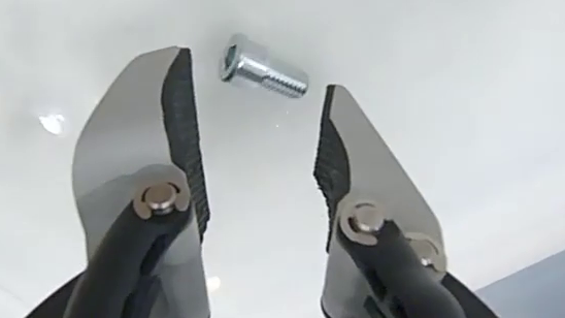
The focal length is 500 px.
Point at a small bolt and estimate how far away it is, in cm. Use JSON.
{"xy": [262, 74], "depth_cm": 12.8}
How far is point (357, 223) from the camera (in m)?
0.08
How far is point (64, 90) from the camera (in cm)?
13.1
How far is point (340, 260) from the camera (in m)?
0.08
